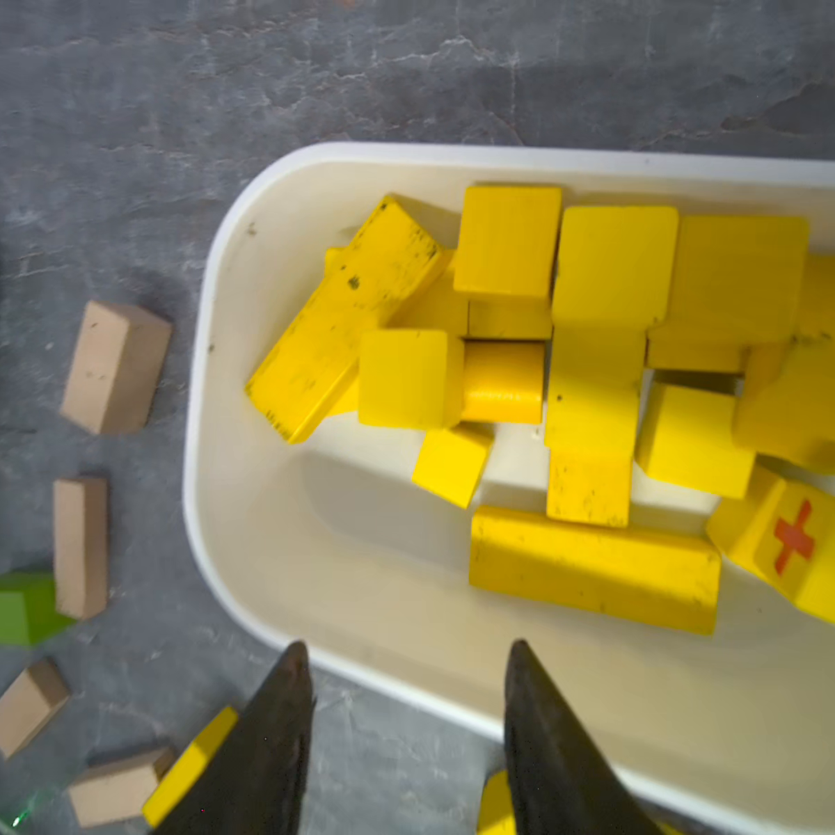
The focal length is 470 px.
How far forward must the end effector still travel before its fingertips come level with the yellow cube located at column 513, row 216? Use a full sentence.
The approach depth from the fingertips to the yellow cube located at column 513, row 216 is about 8.4 cm.
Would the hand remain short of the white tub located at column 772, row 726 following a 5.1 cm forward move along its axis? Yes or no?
No
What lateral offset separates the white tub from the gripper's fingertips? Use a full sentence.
For the fingers to line up with the white tub, the hand should shift 11.8 cm to the right.
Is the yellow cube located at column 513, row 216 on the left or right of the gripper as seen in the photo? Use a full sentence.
To grasp the yellow cube located at column 513, row 216, the jaws have to slide right.
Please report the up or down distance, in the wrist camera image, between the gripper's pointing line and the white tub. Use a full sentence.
Measured in the wrist cam image, the white tub's vertical distance from the end effector's aim line is 6.5 cm down.
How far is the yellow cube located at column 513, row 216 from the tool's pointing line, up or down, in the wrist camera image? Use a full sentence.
According to the wrist camera, the yellow cube located at column 513, row 216 sits relative to the claw's center line at 7.3 cm up.
